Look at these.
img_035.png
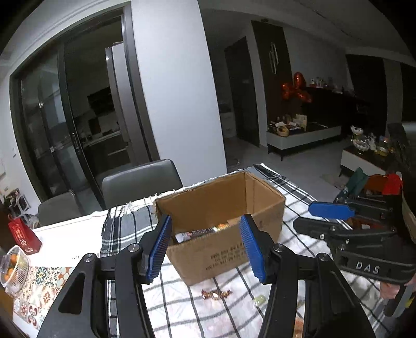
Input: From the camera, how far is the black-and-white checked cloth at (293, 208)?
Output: 421 mm.
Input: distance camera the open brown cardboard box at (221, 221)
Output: 392 mm.
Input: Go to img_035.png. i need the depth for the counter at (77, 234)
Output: 454 mm.
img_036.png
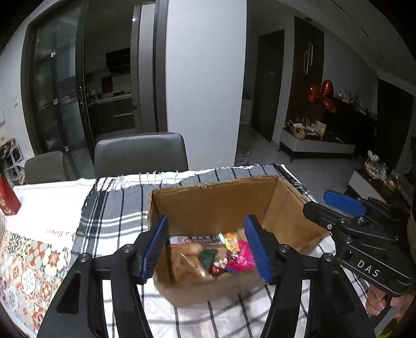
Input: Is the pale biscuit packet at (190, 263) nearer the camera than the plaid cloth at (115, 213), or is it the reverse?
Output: The pale biscuit packet.
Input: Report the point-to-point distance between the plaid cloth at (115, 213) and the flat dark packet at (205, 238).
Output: 246 mm.
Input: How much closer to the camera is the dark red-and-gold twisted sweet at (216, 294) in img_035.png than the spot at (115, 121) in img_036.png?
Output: 2438 mm.
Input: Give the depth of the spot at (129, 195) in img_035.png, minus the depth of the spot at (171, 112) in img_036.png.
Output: -508 mm.
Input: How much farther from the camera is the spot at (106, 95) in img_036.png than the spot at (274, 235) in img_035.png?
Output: 2319 mm.
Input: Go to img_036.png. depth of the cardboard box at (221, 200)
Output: 264 mm.
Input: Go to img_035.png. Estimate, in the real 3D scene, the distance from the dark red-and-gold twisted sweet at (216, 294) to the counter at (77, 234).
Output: 566 mm.
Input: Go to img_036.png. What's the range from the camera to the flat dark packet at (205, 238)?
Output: 304 mm.
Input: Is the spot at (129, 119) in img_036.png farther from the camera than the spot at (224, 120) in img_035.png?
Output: No.
